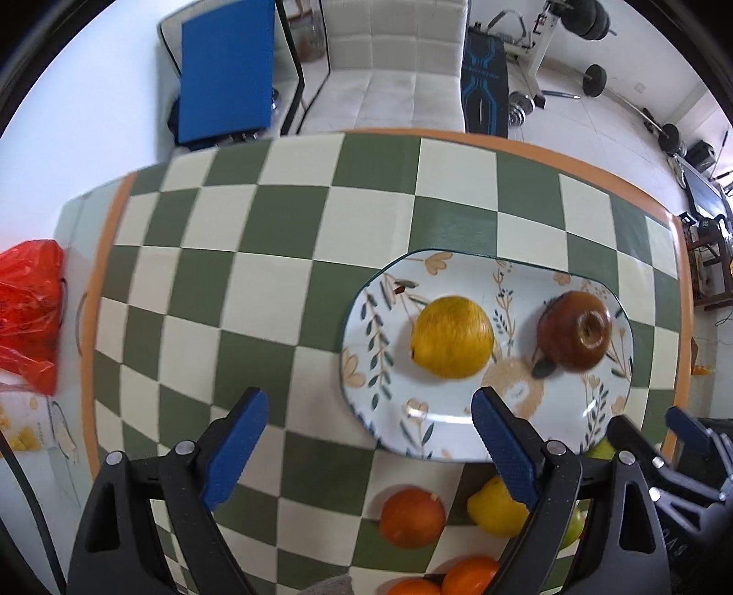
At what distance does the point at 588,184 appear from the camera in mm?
237

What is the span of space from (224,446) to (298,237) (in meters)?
0.213

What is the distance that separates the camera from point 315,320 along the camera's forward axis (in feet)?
0.795

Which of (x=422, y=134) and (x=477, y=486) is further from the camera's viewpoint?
(x=422, y=134)

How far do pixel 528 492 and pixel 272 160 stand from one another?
34.0 cm

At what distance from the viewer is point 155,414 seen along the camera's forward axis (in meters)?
0.243

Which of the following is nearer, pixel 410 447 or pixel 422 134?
pixel 410 447

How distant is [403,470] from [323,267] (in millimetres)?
197

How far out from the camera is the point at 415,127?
591 mm

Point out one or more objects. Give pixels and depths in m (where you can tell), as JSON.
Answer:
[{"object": "white sofa", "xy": [390, 83], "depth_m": 0.620}, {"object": "red apple", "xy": [575, 331], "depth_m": 0.168}, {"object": "lemon", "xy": [497, 508], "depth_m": 0.167}, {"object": "floral plate", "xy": [440, 430], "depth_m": 0.208}, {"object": "red plastic bag", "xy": [28, 316]}, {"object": "blue panel", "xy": [225, 69]}]

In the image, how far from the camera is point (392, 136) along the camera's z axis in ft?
0.853

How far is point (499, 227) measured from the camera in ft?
0.787

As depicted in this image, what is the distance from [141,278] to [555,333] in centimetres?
44.2

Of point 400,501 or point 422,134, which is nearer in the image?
point 400,501

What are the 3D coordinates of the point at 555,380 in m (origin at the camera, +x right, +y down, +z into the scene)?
(0.171, 0.065, 0.210)

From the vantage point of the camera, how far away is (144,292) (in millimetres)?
262

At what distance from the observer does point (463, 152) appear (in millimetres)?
252

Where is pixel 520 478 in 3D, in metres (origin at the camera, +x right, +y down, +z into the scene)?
(0.048, 0.054, 0.068)
